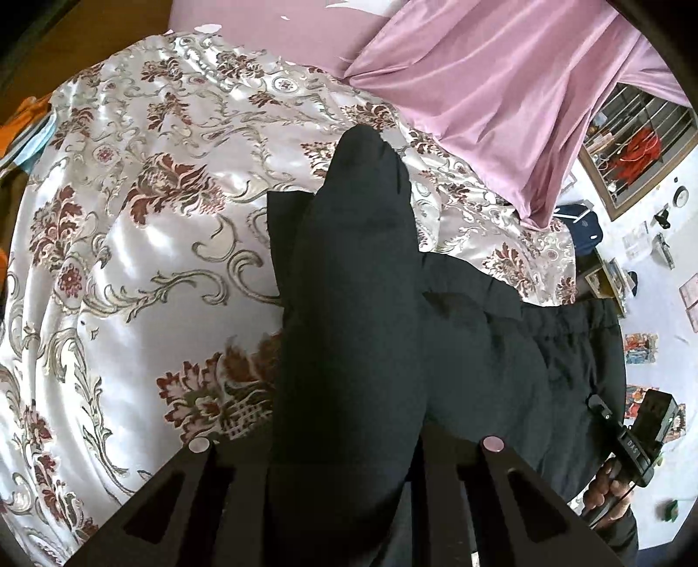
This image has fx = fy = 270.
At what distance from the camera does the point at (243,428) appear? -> 17.8 cm
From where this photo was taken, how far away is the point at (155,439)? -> 14.2 cm
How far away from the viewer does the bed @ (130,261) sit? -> 19.3 cm
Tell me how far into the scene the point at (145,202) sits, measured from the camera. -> 22.6 cm
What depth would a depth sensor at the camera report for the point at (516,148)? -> 80.8 cm
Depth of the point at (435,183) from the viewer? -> 53.9 cm
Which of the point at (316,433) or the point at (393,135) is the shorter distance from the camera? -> the point at (316,433)
